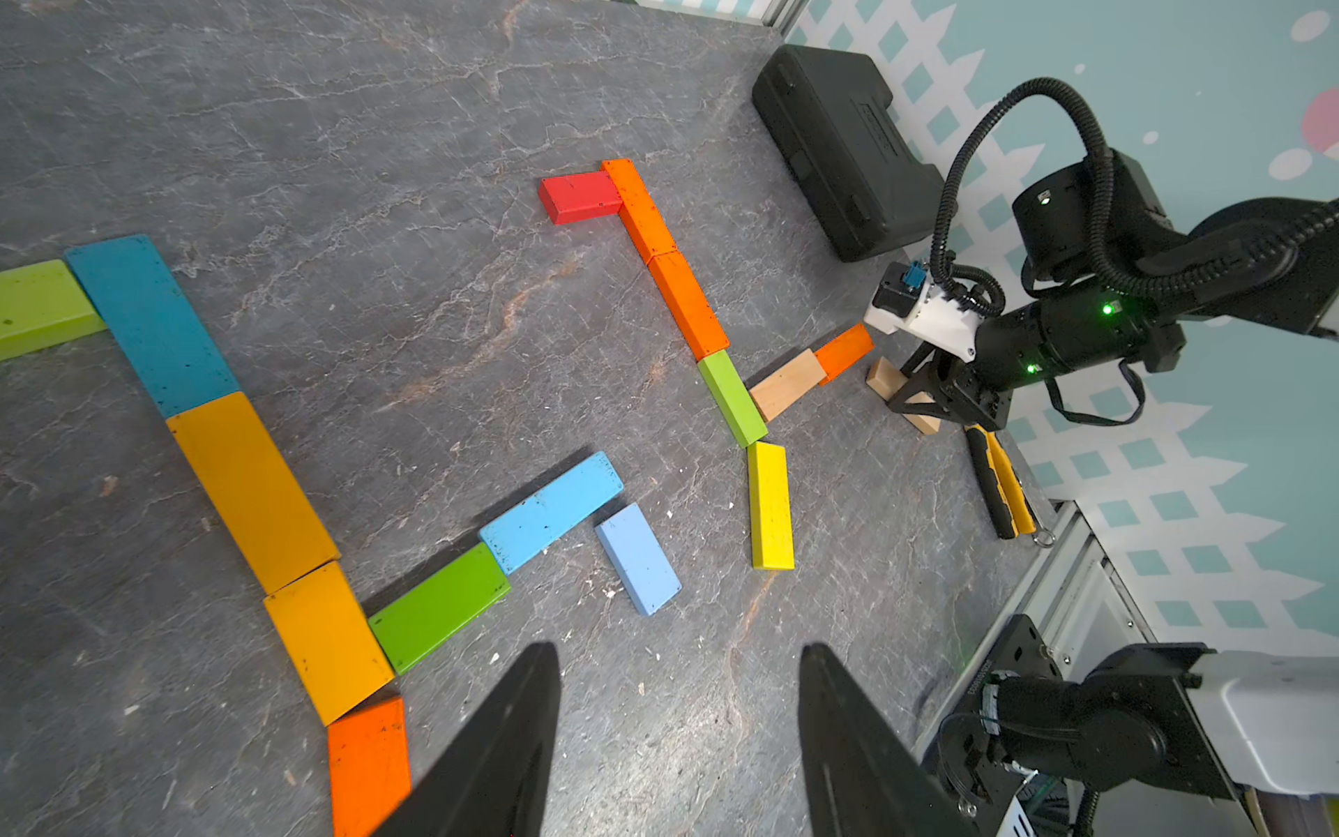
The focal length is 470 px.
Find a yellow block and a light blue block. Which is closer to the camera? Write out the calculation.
Yellow block: at (253, 489), depth ≈ 21.8 cm
Light blue block: at (523, 533), depth ≈ 26.6 cm
Comparison: 21.8 < 26.6
Answer: yellow block
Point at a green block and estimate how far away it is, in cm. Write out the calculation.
Pixel: (420, 620)
Edges: (422, 582), (457, 632)
Apparent span = sqrt((457 - 422)^2 + (632 - 582)^2) = 61 px
True span ≈ 2.9 cm
Distance = focal length * true span / apparent span = 470 * 2.9 / 61 = 22.3 cm
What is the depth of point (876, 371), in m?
0.476
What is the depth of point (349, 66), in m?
0.329
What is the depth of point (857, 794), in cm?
6.8
